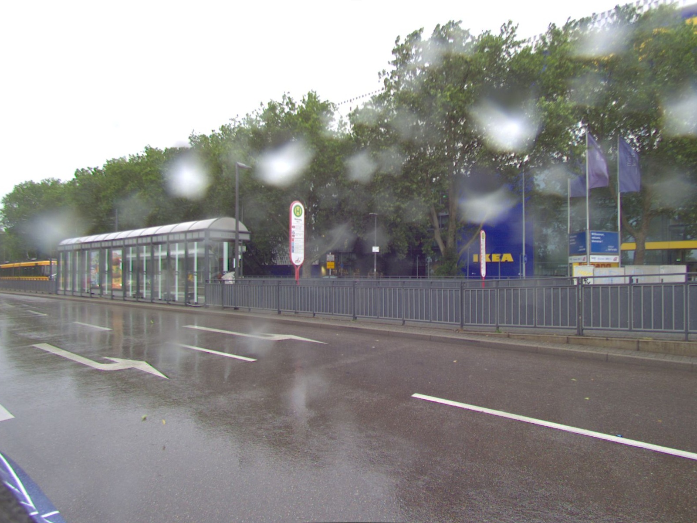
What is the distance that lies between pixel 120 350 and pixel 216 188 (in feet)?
87.5

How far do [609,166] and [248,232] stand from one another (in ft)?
102

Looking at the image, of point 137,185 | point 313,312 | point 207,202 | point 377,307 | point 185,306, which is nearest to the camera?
point 377,307

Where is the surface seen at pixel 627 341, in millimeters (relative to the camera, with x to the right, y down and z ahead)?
(4245, 1191, 6523)

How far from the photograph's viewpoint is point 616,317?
22.0 ft

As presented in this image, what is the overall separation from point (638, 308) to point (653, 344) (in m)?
0.54

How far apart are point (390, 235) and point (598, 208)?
1904cm

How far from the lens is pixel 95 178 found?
63.1 m

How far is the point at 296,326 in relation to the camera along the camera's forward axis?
427 inches

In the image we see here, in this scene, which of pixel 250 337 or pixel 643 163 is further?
pixel 643 163

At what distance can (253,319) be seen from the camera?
11940 millimetres

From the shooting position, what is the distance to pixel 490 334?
7939 mm

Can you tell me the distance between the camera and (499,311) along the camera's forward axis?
7964 mm

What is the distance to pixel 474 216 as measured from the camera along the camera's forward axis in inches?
1479

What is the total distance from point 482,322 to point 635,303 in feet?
8.25

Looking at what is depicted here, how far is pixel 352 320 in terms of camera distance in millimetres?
10511

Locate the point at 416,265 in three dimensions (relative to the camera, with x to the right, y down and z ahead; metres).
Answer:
(10.63, 0.66, 67.44)

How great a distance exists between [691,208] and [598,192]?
22.7ft

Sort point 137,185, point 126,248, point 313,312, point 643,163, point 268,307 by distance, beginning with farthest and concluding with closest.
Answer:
point 137,185 > point 643,163 > point 126,248 > point 268,307 > point 313,312

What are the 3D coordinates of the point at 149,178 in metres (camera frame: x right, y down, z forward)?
(-24.21, -9.86, 53.58)

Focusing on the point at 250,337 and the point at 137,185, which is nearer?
the point at 250,337

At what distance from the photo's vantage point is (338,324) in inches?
403
